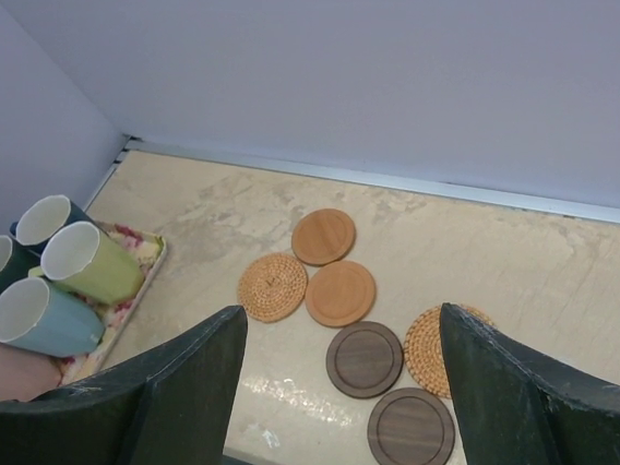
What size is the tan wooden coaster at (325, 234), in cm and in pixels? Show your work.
Real size ~ 9.0 cm
Edges: (292, 248), (353, 225)
Size in pixels = sqrt((353 - 292)**2 + (248 - 225)**2) = 65 px
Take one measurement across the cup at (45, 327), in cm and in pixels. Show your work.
Real size ~ 8.3 cm
Edges: (39, 352), (56, 289)
Size in pixels = sqrt((56 - 39)**2 + (352 - 289)**2) = 65 px
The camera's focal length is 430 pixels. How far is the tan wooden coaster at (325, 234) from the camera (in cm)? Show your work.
Distance from the camera = focal length * real size / size in pixels = 430 * 9.0 / 65 = 59.5 cm
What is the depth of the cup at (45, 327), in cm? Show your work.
Distance from the camera = focal length * real size / size in pixels = 430 * 8.3 / 65 = 54.9 cm
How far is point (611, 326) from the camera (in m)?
0.449
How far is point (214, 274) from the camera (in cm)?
61.0
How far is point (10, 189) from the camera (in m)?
0.688
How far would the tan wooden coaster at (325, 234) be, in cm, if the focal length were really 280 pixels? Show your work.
Distance from the camera = focal length * real size / size in pixels = 280 * 9.0 / 65 = 38.8 cm
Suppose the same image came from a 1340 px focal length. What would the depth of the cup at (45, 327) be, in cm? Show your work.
Distance from the camera = focal length * real size / size in pixels = 1340 * 8.3 / 65 = 171.1 cm
